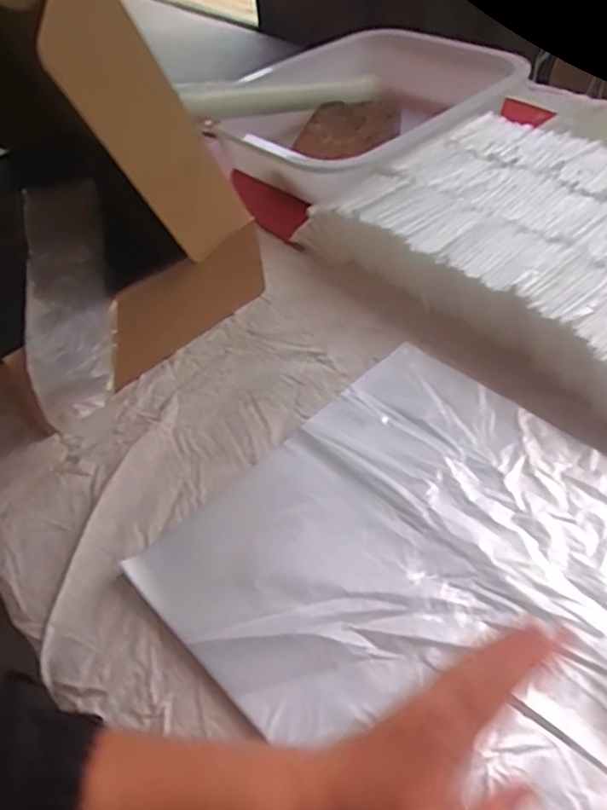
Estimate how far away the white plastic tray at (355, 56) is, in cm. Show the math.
Edges: (233, 169), (480, 46)
Physical span ≈ 35.3 cm
Apparent span = √((480 − 233)² + (169 − 46)²) = 276 px
Focal length ≈ 600 px
Distance = focal length × physical span / apparent span = 600 × 35.3 / 276 = 76.7 cm
